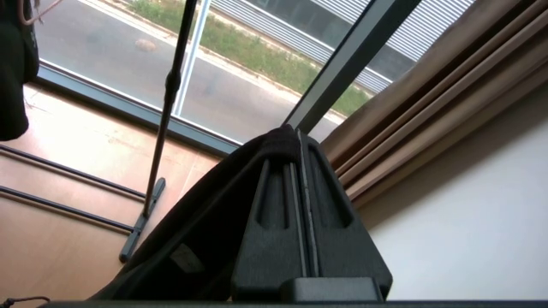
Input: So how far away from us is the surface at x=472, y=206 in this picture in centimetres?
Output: 81.6
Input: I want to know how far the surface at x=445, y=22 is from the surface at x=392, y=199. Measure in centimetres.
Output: 66.3
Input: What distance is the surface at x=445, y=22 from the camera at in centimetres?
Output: 88.6
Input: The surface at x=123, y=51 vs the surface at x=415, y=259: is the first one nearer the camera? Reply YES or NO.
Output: NO
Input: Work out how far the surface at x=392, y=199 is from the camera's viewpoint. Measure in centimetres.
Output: 112.7
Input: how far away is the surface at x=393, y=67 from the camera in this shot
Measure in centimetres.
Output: 102.2
